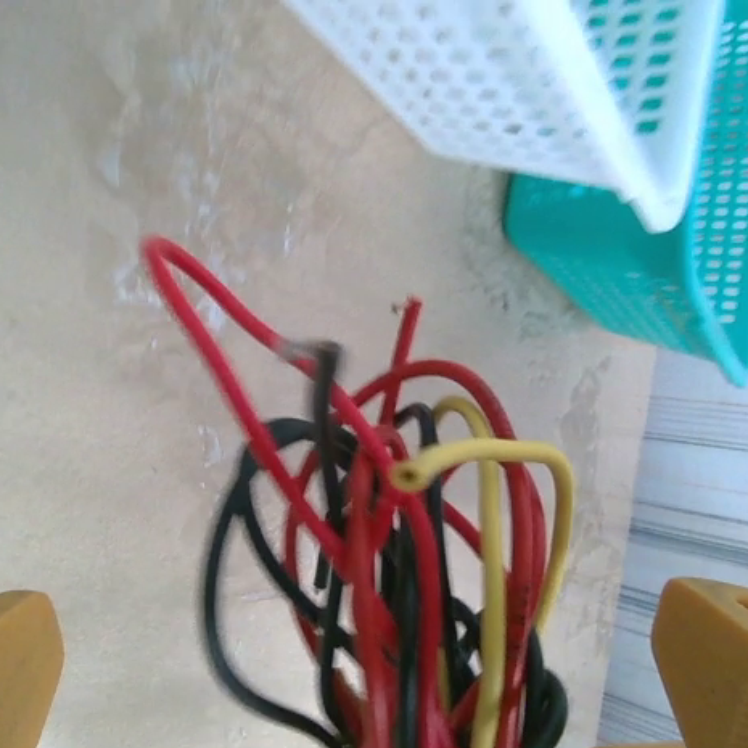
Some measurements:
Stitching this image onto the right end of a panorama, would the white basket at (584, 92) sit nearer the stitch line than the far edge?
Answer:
no
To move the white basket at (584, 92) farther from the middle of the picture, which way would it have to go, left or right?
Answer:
right
